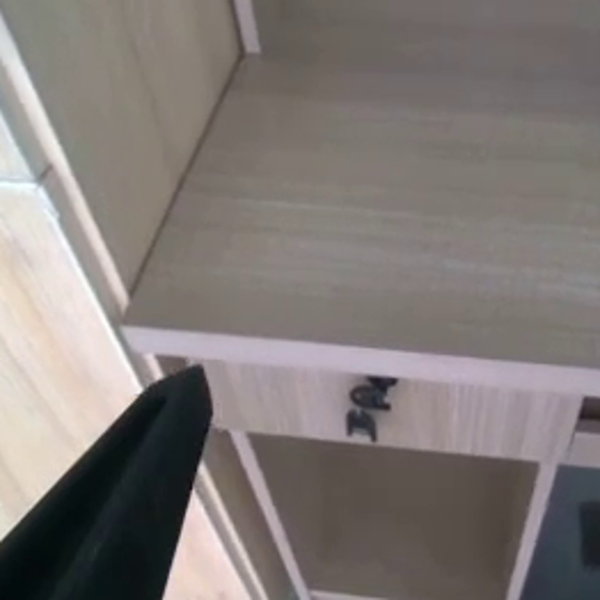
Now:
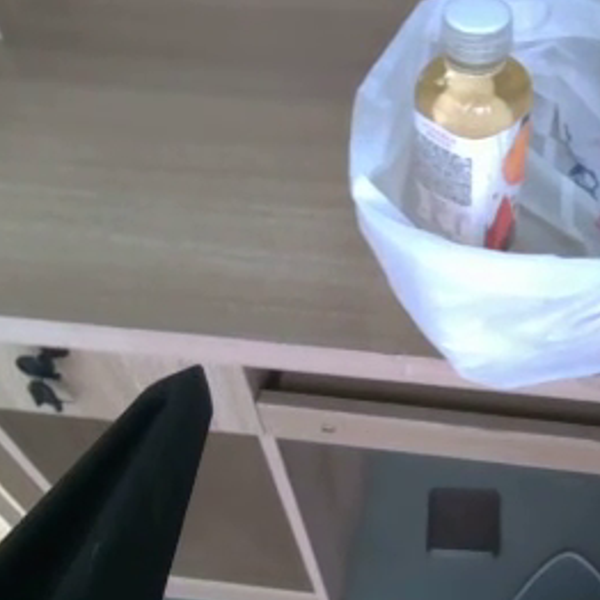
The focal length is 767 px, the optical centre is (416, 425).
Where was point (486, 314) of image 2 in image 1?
out of view
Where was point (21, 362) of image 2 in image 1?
[356, 393]
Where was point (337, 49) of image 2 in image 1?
out of view
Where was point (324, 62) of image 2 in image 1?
[596, 79]
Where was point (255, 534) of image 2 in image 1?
[430, 552]
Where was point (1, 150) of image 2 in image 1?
[298, 169]
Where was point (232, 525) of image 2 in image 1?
[405, 543]
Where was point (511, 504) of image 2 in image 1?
out of view
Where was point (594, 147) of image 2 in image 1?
out of view
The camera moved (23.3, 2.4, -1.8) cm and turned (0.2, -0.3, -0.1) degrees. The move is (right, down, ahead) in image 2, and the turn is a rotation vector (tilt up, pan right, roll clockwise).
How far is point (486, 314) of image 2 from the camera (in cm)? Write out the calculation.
In image 1: out of view, so can't triangulate
Depth by eye ≈ 39.5 cm
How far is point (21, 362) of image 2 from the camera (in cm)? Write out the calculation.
In image 1: (356, 393)
Lens distortion: small
With the camera's turn undone = (356, 393) rotated by (-0.2, 0.3, 0.1) degrees = (360, 396)
Parallax in x = 360 - 21 = 339 px
Pixels from centre = 360 - 416 = -56 px
Depth = (focal length * move right - pixels from centre * move ahead) / parallax = (767 * 23.3 - (-56) * (-1.8)) / 339 = (17871.1 - 100.8) / 339 = 17770.3 / 339 = 52.4 cm
